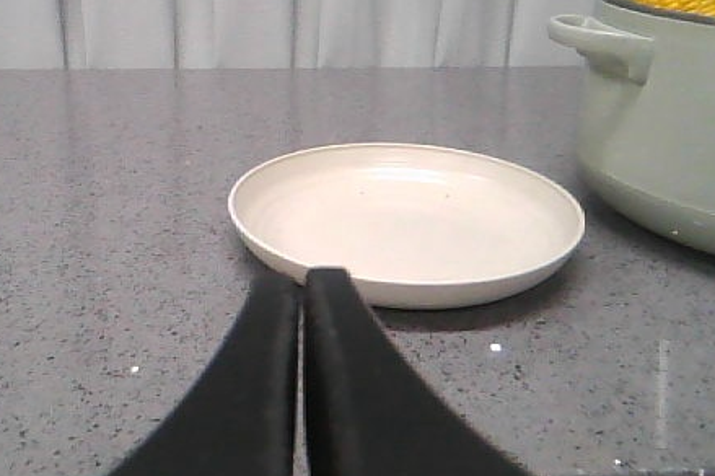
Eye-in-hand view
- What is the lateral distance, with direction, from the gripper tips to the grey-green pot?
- 8.4 inches to the right
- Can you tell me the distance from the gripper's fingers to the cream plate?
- roughly 14.2 inches
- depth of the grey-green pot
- roughly 16.2 inches
